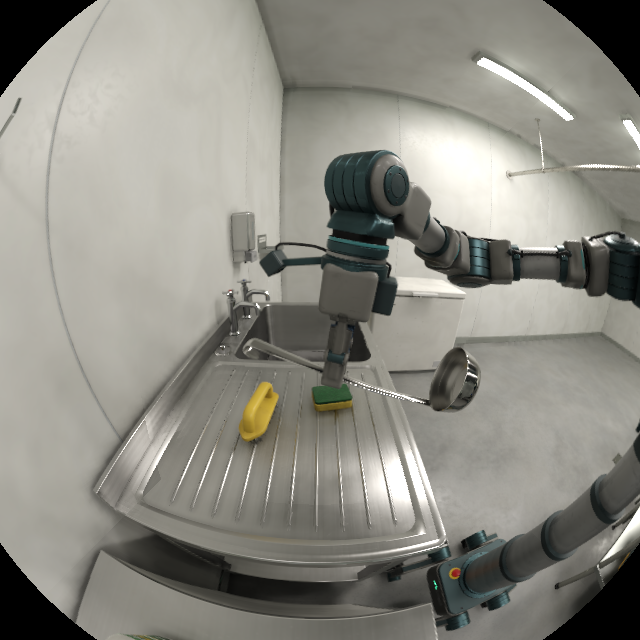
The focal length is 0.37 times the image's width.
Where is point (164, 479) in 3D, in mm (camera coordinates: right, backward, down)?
(-314, -323, 322)

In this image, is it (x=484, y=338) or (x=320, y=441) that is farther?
(x=484, y=338)

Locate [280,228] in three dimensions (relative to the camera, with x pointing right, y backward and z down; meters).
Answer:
(-0.398, -2.224, -0.922)

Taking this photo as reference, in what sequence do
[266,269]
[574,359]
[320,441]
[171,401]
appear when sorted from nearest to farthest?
1. [266,269]
2. [320,441]
3. [171,401]
4. [574,359]

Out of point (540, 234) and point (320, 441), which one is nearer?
point (320, 441)

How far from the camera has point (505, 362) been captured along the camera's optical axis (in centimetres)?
223.8

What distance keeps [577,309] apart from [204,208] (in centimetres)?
558.8

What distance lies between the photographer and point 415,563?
1.610 feet

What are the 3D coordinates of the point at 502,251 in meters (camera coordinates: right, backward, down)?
(0.329, -0.322, -0.123)

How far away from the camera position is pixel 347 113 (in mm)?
1728

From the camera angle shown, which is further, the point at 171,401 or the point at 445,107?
the point at 445,107

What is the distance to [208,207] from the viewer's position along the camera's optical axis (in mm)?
730

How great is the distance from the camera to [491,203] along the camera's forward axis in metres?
2.024

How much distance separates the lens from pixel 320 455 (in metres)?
0.432

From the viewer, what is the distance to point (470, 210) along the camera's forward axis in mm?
2082

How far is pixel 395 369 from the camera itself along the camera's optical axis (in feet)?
7.039

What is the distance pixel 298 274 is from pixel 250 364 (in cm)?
178.5

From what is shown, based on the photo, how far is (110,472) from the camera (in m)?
0.245

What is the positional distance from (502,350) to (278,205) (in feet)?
10.800

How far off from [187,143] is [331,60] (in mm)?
1878

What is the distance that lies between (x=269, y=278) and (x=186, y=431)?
1.544 meters

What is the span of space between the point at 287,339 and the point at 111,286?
1.063m

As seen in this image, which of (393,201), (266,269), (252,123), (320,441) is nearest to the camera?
(393,201)
